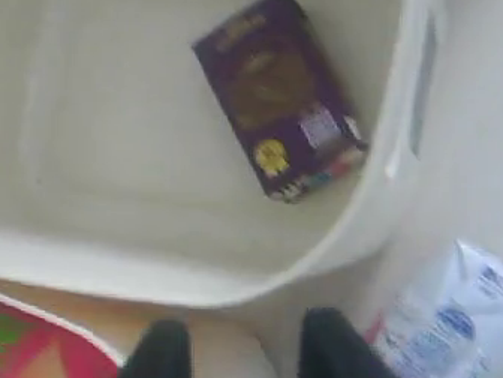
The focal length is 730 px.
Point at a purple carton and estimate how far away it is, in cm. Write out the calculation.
Location: (277, 95)
Edges: (238, 12), (325, 184)
Size in pixels = √((325 − 238)² + (184 − 12)²) = 193 px
Real size ≈ 8.7 cm
Distance = focal length × real size ÷ size in pixels = 730 × 8.7 ÷ 193 = 32.9 cm
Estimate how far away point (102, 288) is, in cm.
26.2
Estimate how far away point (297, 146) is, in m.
0.319
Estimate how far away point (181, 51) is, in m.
0.386
